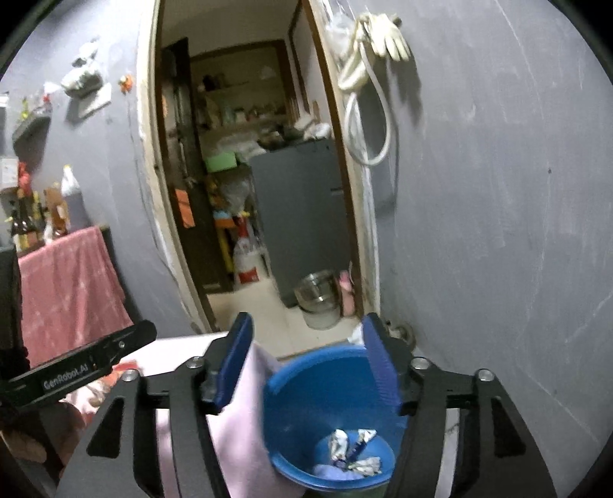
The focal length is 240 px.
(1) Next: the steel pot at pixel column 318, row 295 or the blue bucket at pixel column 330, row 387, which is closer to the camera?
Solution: The blue bucket.
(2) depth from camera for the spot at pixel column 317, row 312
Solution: 107.3cm.
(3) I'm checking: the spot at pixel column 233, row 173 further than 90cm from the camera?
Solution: Yes.
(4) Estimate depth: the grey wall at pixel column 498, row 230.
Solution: 39.3cm.
